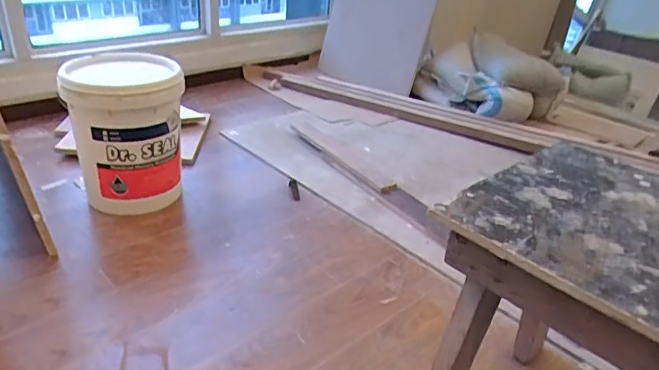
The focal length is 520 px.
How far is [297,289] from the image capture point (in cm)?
120.8

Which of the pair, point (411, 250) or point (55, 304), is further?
point (411, 250)

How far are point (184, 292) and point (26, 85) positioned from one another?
1.143 metres

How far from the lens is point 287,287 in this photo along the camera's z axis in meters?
1.213

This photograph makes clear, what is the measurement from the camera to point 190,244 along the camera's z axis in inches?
52.76

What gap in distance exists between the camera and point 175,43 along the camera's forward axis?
2292 mm

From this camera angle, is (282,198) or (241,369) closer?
(241,369)

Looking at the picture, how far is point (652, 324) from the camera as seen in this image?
52.3 cm

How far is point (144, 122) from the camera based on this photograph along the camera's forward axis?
1.313 metres

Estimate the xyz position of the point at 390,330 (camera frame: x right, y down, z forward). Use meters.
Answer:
(0.131, 0.312, 1.111)

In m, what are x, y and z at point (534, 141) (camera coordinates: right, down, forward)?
(0.779, -0.163, 1.965)

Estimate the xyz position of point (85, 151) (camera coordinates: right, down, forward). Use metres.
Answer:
(-0.626, -0.087, 1.325)

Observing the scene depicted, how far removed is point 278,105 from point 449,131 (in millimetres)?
702

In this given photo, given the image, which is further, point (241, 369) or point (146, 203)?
point (146, 203)

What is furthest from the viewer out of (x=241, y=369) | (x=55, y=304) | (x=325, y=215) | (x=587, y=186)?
(x=325, y=215)

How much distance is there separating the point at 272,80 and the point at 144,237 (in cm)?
120.6

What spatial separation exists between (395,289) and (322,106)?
1.103m

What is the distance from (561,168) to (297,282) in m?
0.649

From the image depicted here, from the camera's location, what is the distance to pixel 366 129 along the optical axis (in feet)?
6.584

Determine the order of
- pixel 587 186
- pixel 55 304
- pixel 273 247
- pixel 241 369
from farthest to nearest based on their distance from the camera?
pixel 273 247
pixel 55 304
pixel 241 369
pixel 587 186

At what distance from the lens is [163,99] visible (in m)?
1.306

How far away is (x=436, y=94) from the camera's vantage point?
2.284 m

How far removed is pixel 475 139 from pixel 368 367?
48.20 inches
